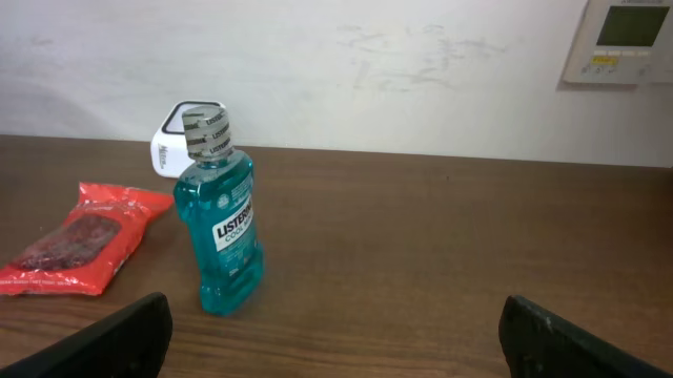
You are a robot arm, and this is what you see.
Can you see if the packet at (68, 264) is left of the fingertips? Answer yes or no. yes
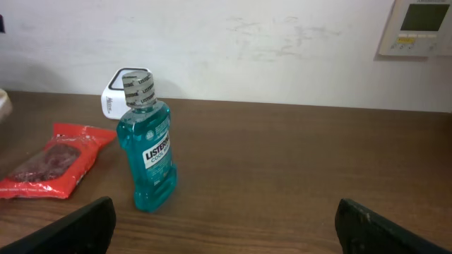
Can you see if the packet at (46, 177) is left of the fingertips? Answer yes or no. yes
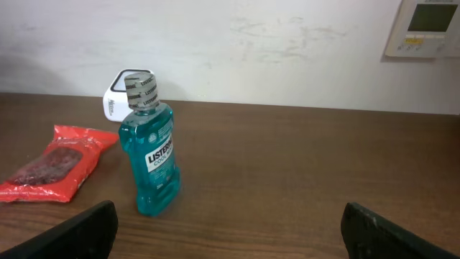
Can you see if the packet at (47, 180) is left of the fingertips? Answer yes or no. yes
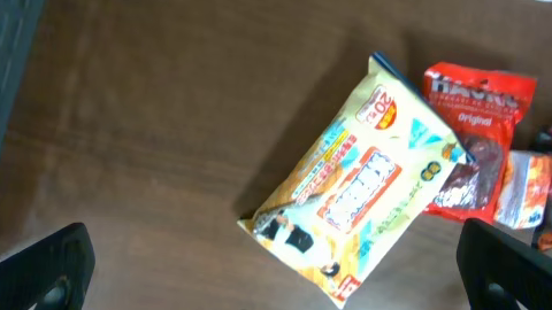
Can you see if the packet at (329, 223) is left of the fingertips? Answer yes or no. no
